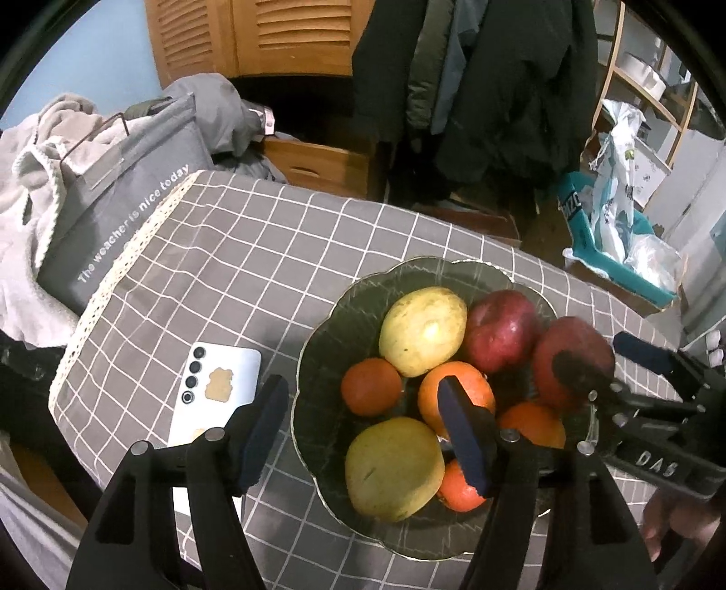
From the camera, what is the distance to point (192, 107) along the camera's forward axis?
0.268 m

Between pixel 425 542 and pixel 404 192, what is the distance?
75.4 centimetres

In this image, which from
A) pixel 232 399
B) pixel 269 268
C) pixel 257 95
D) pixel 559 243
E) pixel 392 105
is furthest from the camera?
pixel 257 95

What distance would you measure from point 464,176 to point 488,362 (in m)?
0.371

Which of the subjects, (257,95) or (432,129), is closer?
(432,129)

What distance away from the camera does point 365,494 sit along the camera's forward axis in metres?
0.139

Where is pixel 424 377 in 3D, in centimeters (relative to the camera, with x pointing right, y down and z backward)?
(5.1, 5.7, -21.3)

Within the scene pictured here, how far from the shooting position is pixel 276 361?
237 mm

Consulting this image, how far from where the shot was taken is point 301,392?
182 mm

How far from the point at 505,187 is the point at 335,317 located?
0.798 meters

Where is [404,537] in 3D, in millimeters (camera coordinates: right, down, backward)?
(30, 160, -142)

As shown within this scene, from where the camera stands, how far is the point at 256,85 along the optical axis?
583 mm

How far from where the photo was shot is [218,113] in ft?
1.425

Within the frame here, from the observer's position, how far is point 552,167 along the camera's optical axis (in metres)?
0.401

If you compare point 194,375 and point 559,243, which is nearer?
point 194,375

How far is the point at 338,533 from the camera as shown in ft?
0.516

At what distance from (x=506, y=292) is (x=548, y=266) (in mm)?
139

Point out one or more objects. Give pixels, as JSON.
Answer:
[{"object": "grey bag", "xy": [122, 218]}]
